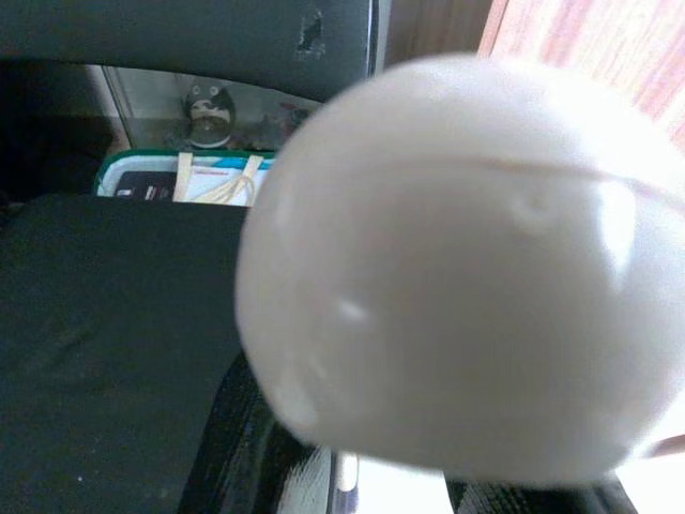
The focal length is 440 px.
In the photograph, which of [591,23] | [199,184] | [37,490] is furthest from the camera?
[199,184]

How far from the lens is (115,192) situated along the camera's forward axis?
2.568ft

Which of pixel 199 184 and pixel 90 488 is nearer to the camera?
pixel 90 488

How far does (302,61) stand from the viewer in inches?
13.76

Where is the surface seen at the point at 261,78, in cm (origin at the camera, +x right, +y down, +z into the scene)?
(-7.3, -14.7, 36.0)

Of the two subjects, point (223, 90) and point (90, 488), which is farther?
point (223, 90)

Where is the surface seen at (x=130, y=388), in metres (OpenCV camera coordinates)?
(-0.186, 0.113, 0.364)

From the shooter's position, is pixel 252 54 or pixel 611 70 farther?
pixel 611 70

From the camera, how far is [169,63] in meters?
0.361

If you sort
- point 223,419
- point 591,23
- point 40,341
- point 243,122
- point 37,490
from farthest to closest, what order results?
1. point 243,122
2. point 591,23
3. point 40,341
4. point 37,490
5. point 223,419

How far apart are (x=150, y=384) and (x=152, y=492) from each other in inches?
3.38

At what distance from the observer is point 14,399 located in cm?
35.0

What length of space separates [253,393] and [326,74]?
0.332m

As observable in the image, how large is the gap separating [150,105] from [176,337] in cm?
65.9

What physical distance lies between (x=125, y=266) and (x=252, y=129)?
0.565 meters

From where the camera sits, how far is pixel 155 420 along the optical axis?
1.141 ft

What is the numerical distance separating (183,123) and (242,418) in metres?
0.991

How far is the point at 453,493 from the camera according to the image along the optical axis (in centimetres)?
6.9

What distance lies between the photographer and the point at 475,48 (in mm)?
480

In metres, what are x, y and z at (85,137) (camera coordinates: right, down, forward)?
(-0.496, -0.219, 0.805)

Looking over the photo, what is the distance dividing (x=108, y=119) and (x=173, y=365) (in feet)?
2.156

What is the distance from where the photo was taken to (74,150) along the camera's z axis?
0.794 meters

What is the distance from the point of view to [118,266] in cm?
44.4
